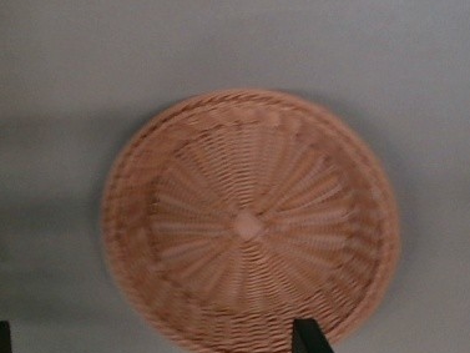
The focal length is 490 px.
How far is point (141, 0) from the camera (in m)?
0.484
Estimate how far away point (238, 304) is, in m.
0.547
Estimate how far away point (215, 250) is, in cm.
53.4
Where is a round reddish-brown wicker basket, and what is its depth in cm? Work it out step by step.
Pixel: (249, 221)
Endpoints: (115, 278), (383, 172)
Span in pixels = √((383 − 115)² + (278 − 172)²) = 288 px
Physical span ≈ 29.1 cm
Distance = focal length × physical span ÷ span in pixels = 490 × 29.1 ÷ 288 = 49.5 cm
